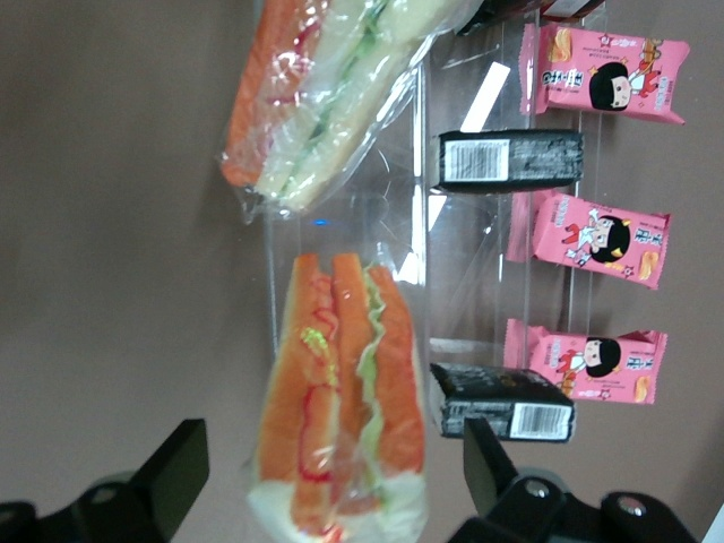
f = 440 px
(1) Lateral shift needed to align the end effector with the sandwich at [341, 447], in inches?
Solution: 0.1 inches right
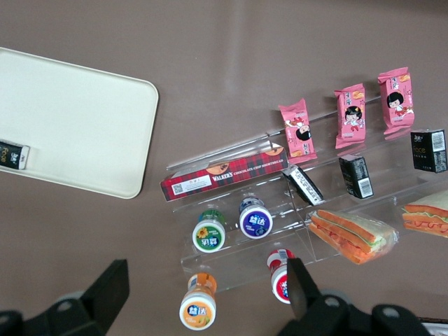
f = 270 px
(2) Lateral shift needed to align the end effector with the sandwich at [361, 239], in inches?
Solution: 7.7 inches right
